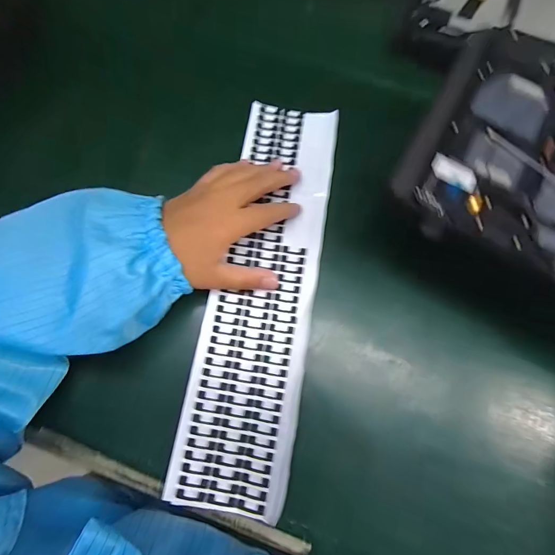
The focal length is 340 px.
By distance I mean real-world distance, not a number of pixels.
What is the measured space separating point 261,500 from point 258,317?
0.402 ft

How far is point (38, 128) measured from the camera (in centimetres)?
39.1

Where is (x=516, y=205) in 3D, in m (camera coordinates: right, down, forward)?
(0.130, -0.039, 0.183)

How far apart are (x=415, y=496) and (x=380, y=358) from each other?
9.4 centimetres

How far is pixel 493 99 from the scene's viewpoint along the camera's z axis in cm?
20.4

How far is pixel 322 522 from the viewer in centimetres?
22.6

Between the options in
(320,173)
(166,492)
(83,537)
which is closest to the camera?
(83,537)

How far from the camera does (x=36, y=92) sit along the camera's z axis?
0.363 meters

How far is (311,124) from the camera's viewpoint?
11.78 inches

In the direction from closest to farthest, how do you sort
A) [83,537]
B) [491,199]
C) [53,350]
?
[83,537] → [491,199] → [53,350]

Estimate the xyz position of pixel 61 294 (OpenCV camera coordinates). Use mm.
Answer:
(-132, 10, 208)

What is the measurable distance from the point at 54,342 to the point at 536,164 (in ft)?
0.982

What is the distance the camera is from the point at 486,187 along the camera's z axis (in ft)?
0.611

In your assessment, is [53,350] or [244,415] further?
[244,415]

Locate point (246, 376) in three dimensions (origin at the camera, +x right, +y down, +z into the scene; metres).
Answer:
(-0.023, 0.073, 0.248)

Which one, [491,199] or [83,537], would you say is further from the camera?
[491,199]

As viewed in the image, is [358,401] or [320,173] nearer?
[358,401]

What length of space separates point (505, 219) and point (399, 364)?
124 millimetres

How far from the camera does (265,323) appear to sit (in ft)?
0.849

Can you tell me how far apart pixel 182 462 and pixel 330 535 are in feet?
0.361

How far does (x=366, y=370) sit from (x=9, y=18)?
43.8cm

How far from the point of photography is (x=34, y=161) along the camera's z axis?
40.5cm

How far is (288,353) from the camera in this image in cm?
25.1
